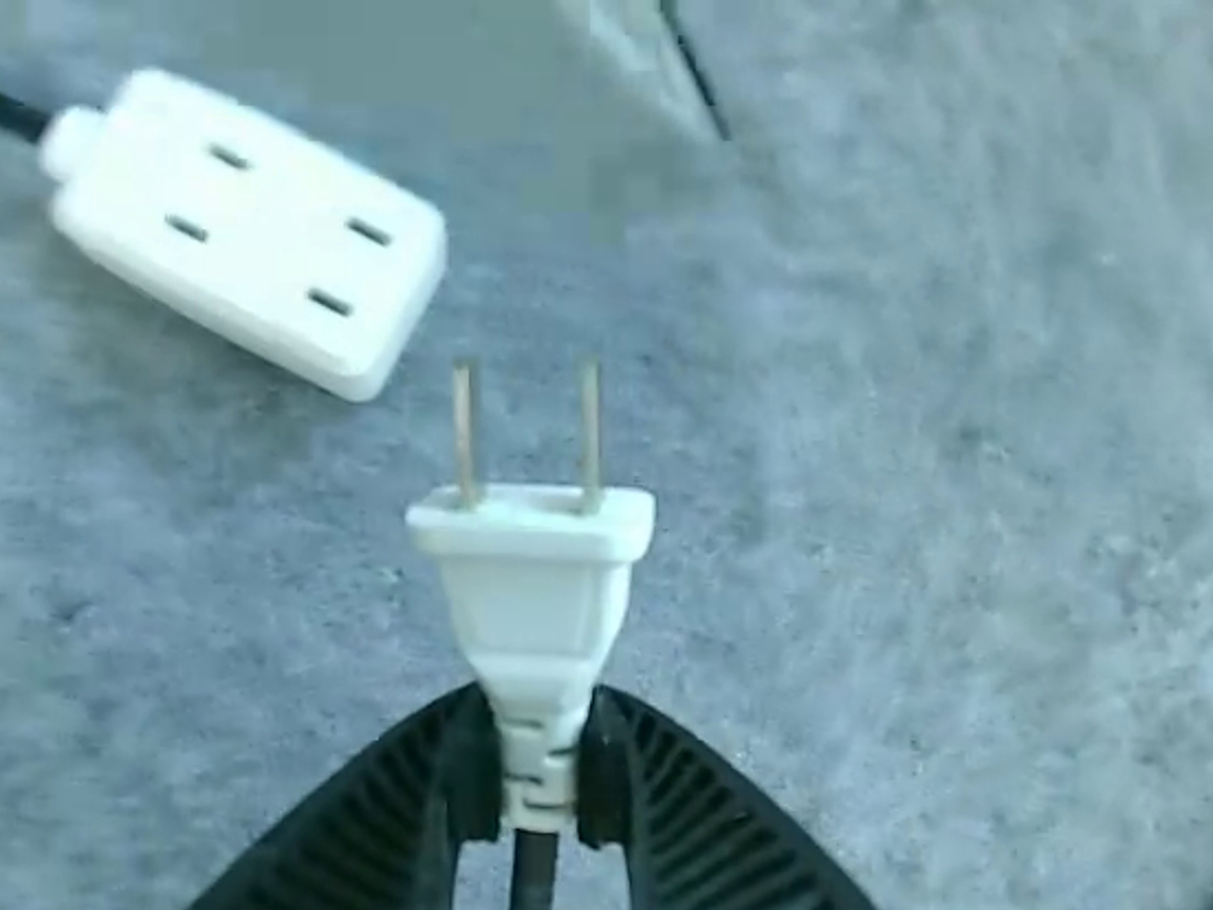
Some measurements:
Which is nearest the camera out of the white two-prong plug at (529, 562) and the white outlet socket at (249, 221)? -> the white two-prong plug
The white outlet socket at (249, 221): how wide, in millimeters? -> About 31 millimeters across.
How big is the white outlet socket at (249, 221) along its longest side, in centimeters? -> 5.7 centimeters or so.
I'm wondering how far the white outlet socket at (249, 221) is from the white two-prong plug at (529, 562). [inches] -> Around 2.7 inches.
